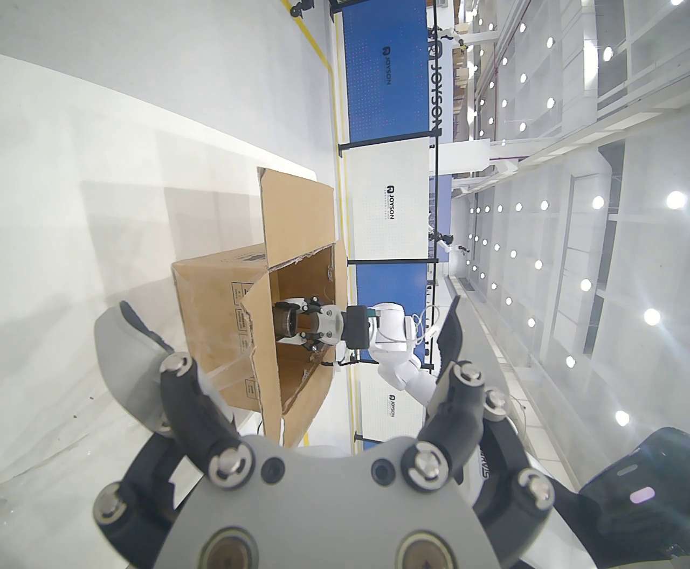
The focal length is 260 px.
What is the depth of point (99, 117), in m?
0.266
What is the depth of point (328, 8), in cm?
269.4
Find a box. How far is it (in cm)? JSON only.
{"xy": [228, 293], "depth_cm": 34.4}
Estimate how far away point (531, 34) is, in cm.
435.4
